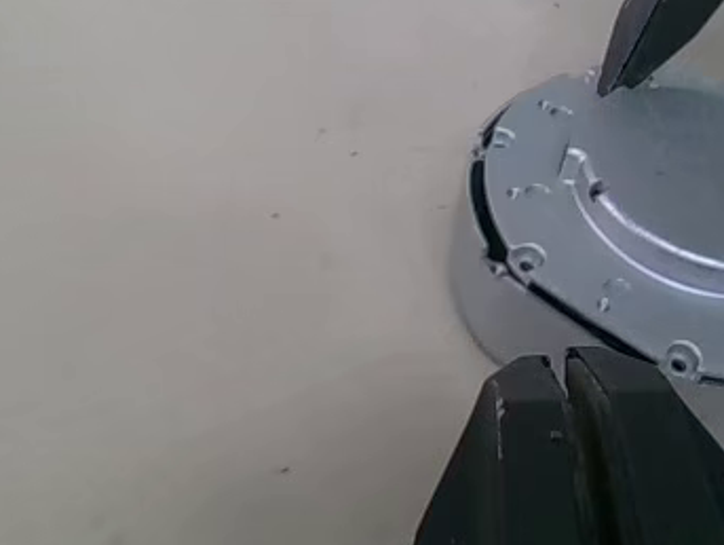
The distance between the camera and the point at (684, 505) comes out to 6.3 cm.
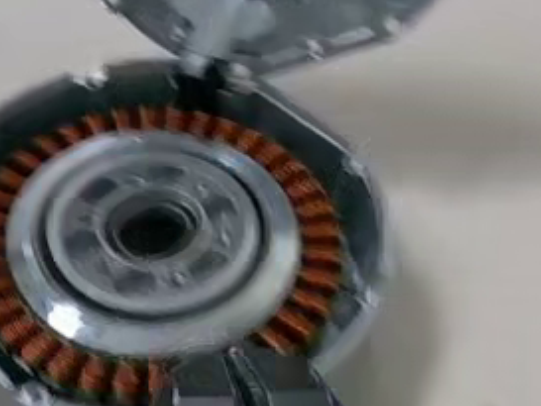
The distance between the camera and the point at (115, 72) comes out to 18.0 cm.
